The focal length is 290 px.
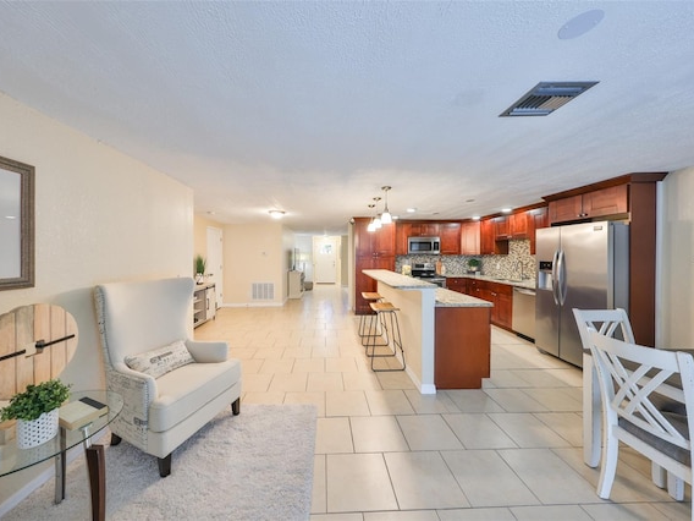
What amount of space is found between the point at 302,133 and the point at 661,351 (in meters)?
2.27

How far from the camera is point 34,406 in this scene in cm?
128

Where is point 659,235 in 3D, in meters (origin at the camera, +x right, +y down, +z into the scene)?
(3.34, -0.27, 3.14)

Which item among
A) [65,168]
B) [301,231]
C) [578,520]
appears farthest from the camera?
[301,231]

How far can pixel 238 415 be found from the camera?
2.48 m

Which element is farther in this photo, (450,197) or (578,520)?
(450,197)

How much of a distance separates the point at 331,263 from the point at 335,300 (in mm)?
5172

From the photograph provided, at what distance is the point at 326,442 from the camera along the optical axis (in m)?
2.15

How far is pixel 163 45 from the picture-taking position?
1.18 metres

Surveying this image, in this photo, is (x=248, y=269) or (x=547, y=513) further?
(x=248, y=269)

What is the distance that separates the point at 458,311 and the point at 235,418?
92.6 inches

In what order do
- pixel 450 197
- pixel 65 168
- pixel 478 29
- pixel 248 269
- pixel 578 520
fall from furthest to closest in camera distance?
pixel 248 269 → pixel 450 197 → pixel 65 168 → pixel 578 520 → pixel 478 29

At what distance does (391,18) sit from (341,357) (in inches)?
142

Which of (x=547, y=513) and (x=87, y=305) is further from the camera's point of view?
(x=87, y=305)

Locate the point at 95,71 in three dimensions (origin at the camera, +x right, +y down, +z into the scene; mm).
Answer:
(-1191, -893, 1350)

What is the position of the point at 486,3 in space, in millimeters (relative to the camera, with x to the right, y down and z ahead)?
(484, -892, 1008)

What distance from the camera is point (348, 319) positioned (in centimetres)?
613

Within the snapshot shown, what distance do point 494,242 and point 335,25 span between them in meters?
5.73

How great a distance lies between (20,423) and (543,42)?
109 inches

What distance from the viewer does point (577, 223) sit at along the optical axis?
3967 millimetres

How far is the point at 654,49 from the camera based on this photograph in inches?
48.3

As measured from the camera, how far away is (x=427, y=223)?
260 inches

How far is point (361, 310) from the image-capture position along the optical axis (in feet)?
21.4
